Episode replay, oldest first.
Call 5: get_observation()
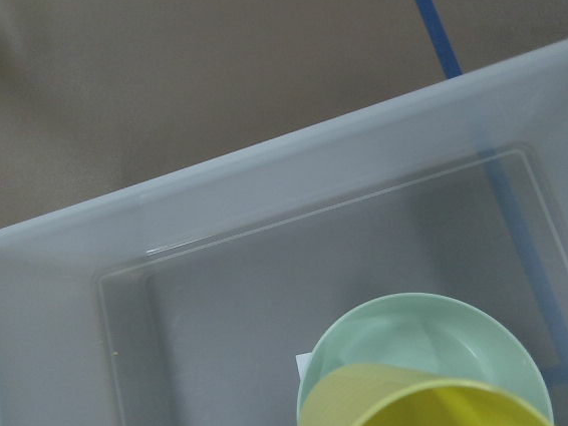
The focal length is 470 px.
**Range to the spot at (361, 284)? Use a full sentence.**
The depth at the spot at (361, 284) is 28.6 cm.

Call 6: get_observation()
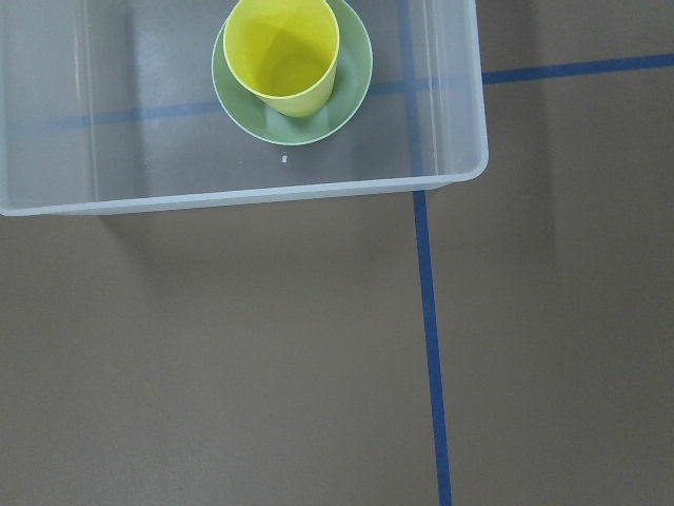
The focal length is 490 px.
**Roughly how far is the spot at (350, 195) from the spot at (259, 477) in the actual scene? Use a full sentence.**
In the real scene, the spot at (350, 195) and the spot at (259, 477) are separated by 24.3 cm, point to point.

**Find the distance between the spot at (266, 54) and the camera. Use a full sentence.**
From the lens, the spot at (266, 54) is about 37.9 cm away.

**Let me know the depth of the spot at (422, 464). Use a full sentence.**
Along the camera's viewing axis, the spot at (422, 464) is 39.6 cm out.

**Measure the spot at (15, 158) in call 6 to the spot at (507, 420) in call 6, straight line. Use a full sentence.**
The spot at (15, 158) in call 6 and the spot at (507, 420) in call 6 sit about 41.6 cm from each other.

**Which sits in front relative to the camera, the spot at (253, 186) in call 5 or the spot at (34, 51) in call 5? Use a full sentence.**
Of the spot at (253, 186) in call 5 and the spot at (34, 51) in call 5, nearest the camera position is the spot at (253, 186) in call 5.

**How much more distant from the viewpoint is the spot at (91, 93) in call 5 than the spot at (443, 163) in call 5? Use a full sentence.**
The depth of the spot at (91, 93) in call 5 exceeds that of the spot at (443, 163) in call 5 by 6.1 cm.

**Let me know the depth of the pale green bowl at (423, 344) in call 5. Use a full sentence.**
The range from the camera to the pale green bowl at (423, 344) in call 5 is 26.9 cm.

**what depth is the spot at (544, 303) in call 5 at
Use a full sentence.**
The depth of the spot at (544, 303) in call 5 is 26.5 cm.

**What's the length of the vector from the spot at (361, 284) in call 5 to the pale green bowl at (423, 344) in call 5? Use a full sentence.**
Measured in 3D, the distance from the spot at (361, 284) in call 5 to the pale green bowl at (423, 344) in call 5 is 4.9 cm.

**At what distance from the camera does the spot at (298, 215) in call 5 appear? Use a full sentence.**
The spot at (298, 215) in call 5 appears at a camera distance of 30.0 cm.

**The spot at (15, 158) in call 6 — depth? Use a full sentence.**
The depth at the spot at (15, 158) in call 6 is 34.3 cm.

